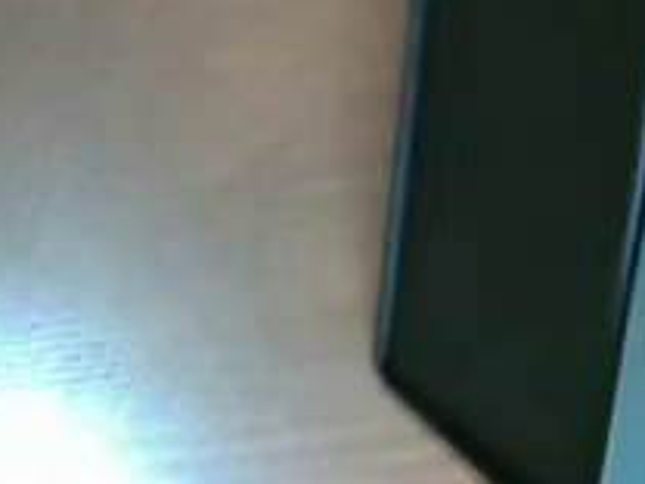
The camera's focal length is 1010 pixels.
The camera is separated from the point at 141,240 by 235 mm.
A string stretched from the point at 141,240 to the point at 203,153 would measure 25 mm.
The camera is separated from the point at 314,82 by 243 mm.
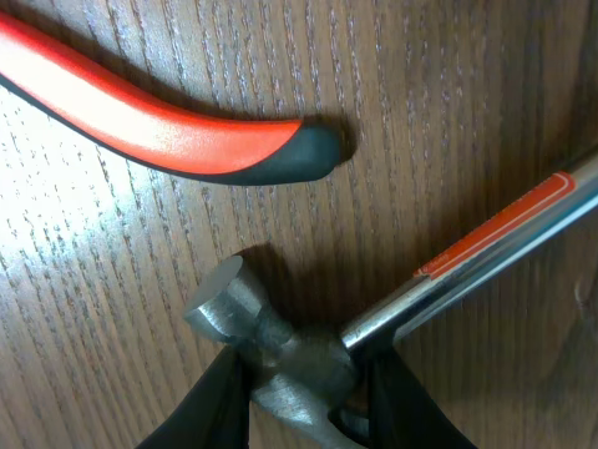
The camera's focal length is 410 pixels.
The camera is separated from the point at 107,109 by 68 mm.
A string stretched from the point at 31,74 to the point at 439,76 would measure 72 mm.
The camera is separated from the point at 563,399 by 105 mm.
